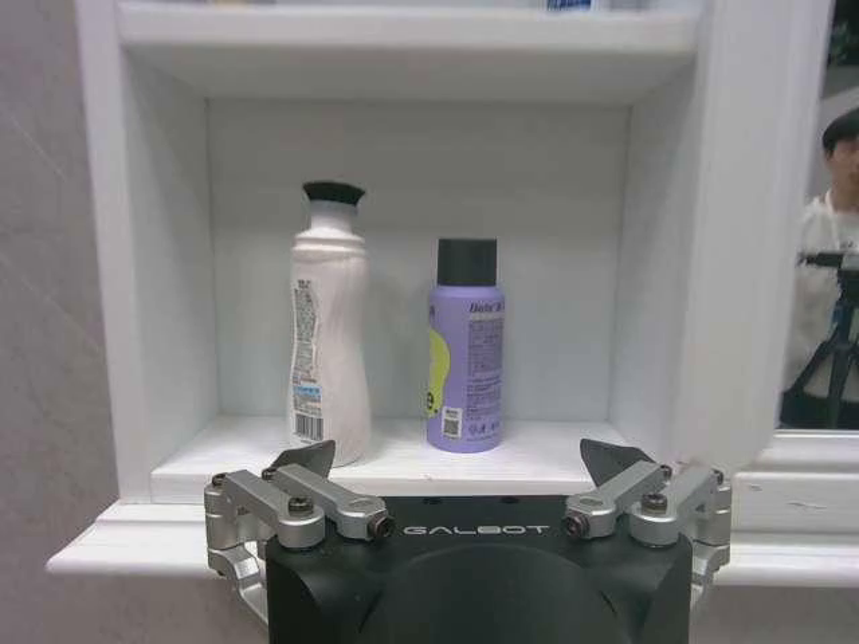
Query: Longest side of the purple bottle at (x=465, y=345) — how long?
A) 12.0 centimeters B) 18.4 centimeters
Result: A) 12.0 centimeters
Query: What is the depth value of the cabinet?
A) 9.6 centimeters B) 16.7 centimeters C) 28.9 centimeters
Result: C) 28.9 centimeters
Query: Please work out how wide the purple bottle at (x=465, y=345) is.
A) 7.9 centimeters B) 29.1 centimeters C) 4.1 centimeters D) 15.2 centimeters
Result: C) 4.1 centimeters
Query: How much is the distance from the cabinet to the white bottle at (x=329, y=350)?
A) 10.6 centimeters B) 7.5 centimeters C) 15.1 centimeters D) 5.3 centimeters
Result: B) 7.5 centimeters
